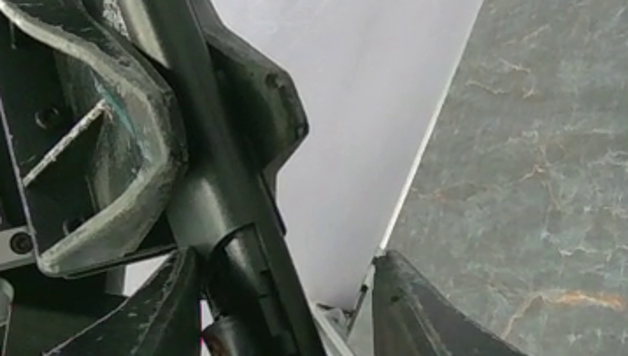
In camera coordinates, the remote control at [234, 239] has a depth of 132 mm.
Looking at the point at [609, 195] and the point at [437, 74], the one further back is the point at [437, 74].
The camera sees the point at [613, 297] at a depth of 442 mm.
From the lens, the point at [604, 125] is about 491 mm away.
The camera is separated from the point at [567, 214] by 497 mm.
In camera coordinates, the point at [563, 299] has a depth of 476 mm.
